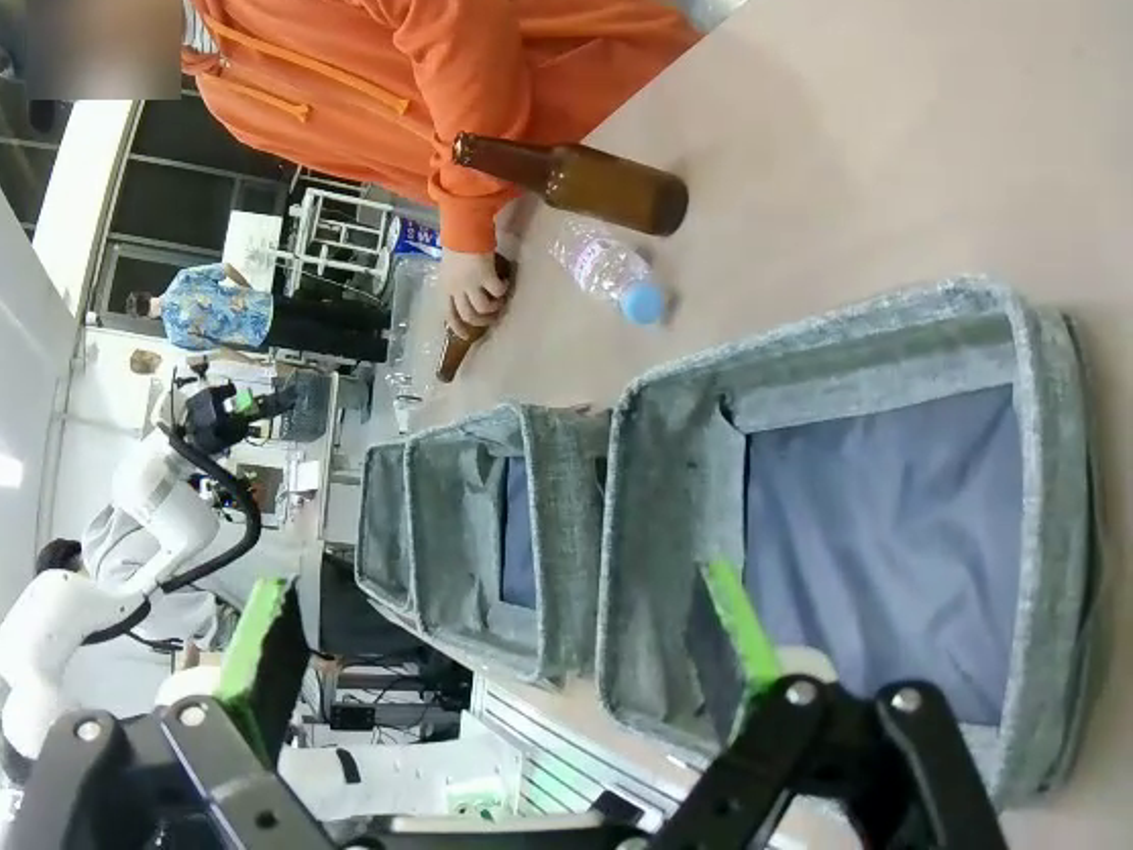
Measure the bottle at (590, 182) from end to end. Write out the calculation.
Actual size ~ 19.1 cm
Opposite edges: (457, 141), (685, 212)
Size in the image = sqrt((685 - 457)**2 + (212 - 141)**2) = 239 px
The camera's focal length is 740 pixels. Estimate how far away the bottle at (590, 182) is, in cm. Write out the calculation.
Distance = focal length * actual size / size in the image = 740 * 19.1 / 239 = 59.1 cm
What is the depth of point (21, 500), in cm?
447.4
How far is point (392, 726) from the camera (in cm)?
246.8
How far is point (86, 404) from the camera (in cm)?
523.1
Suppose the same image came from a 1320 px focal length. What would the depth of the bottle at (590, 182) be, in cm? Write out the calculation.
Distance = focal length * actual size / size in the image = 1320 * 19.1 / 239 = 105.5 cm
